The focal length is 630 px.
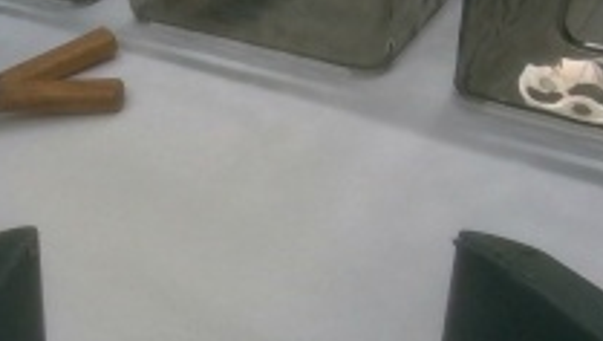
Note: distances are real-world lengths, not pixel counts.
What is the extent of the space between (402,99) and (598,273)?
0.333 ft

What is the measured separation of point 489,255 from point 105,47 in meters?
0.256

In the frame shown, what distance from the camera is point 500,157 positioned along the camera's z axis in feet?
0.776

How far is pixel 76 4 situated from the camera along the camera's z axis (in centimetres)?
36.5

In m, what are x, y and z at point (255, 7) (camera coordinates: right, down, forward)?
(-0.022, -0.072, 0.286)

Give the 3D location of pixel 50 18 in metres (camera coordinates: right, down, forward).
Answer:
(-0.147, -0.090, 0.356)

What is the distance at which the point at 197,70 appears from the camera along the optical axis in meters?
0.298

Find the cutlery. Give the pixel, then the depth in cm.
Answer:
[12, 96], 27.1 cm

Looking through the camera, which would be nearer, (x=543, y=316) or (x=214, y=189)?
(x=543, y=316)

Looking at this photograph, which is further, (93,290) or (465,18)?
(465,18)

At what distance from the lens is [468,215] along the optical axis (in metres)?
0.217

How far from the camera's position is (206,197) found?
232 mm

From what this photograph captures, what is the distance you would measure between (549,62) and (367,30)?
0.068 metres

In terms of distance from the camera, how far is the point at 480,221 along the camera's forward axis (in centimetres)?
21.5

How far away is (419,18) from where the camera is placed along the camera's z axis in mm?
291

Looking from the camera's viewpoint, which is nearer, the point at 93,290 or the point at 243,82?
the point at 93,290

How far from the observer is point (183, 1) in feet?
1.013

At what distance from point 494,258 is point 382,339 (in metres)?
0.097
